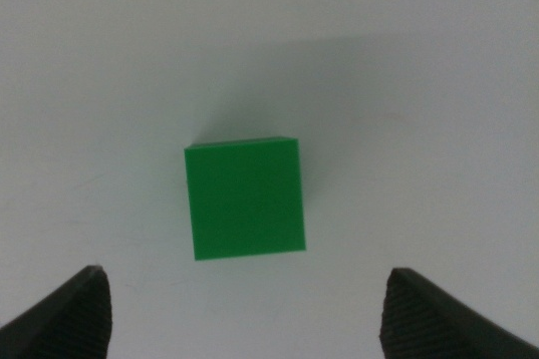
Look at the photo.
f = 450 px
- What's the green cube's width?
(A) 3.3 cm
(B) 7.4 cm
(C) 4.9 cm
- (C)
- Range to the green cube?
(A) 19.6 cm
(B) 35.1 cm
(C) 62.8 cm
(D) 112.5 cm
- (A)
